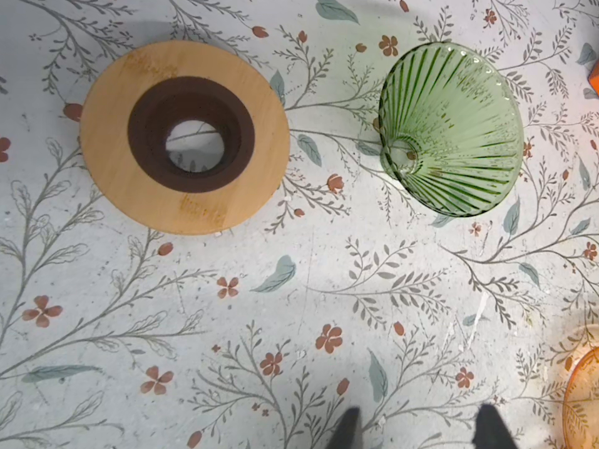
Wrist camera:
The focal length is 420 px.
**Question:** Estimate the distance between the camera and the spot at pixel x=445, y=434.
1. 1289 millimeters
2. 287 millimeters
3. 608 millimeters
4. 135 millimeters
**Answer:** 2.

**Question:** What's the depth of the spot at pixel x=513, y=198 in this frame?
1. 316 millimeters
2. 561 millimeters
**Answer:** 1.

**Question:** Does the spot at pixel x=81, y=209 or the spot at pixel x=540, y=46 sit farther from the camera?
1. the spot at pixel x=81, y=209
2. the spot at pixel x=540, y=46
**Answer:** 2.

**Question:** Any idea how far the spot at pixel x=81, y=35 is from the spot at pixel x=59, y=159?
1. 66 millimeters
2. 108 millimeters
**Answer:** 1.

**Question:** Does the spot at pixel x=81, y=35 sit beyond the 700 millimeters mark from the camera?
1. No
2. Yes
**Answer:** 1.

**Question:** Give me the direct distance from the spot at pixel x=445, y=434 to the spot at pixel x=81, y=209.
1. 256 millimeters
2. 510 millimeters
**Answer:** 1.

